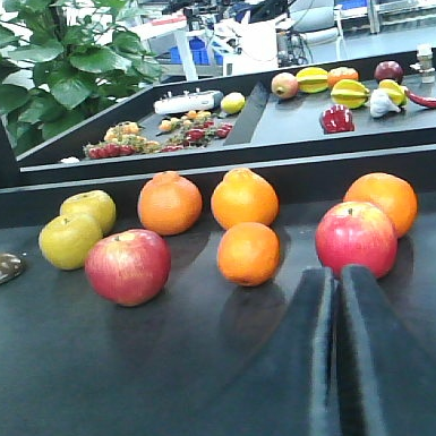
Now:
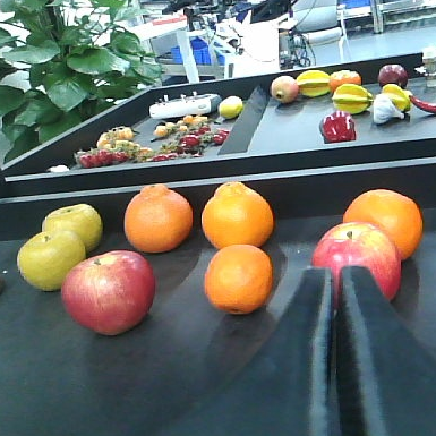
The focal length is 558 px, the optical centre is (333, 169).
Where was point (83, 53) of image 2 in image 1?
[85, 52]
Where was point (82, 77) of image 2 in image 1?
[85, 76]
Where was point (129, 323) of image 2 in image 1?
[148, 294]
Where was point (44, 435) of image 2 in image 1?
[75, 390]
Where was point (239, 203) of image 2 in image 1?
[246, 187]
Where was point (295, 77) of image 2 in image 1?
[294, 74]
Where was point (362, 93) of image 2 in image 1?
[360, 88]
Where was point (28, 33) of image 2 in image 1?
[31, 33]
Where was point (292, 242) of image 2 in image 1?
[296, 225]
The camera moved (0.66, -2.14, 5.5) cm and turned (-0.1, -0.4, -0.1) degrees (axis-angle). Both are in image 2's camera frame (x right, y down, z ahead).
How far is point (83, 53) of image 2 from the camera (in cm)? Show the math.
In image 1: (85, 52)
Lens distortion: small
With the camera's turn undone = (85, 52) rotated by (0.1, 0.4, 0.1) degrees = (90, 51)
Shift in x = 90 - 83 = 7 px, too small to triangulate
Estimated depth: about 228.9 cm
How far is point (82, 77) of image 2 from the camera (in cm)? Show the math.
In image 1: (85, 76)
Lens distortion: small
With the camera's turn undone = (85, 76) rotated by (0.1, 0.4, 0.1) degrees = (90, 75)
Shift in x = 90 - 82 = 8 px, too small to triangulate
Estimated depth: about 229.9 cm
